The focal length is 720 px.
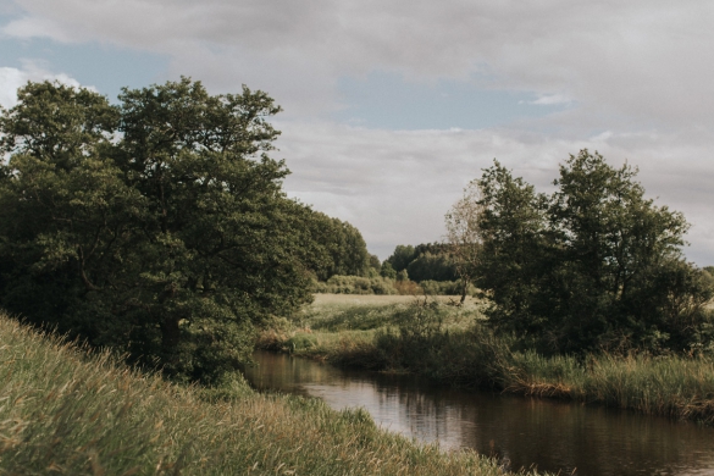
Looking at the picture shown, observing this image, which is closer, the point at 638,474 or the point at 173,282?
the point at 638,474

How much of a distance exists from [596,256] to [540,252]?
2272 millimetres

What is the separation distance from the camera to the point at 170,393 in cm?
1083

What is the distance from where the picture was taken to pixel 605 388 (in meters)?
25.5

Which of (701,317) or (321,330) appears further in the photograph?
(321,330)

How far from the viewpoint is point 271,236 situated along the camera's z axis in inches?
964

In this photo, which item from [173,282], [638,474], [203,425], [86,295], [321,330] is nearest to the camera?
[203,425]

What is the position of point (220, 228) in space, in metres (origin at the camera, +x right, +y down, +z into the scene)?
(-4.52, -0.31, 23.65)

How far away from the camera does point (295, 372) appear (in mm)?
34125

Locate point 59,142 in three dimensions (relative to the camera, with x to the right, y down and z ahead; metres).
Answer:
(-13.02, -4.19, 31.08)

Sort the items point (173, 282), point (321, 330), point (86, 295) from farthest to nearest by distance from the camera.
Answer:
point (321, 330), point (86, 295), point (173, 282)

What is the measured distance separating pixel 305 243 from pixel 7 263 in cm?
1388

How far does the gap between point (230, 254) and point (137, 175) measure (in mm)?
4787

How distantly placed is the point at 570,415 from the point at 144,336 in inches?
574

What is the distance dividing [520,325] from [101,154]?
18.7 metres

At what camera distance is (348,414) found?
1814cm

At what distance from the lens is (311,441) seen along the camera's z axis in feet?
32.0

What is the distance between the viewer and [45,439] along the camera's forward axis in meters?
4.34

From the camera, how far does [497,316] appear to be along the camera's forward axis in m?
32.0

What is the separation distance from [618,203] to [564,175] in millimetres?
2420

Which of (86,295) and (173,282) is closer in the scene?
(173,282)

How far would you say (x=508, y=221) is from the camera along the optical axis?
31247 mm

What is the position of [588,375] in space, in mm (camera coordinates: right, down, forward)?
(8436, 4988, 26407)
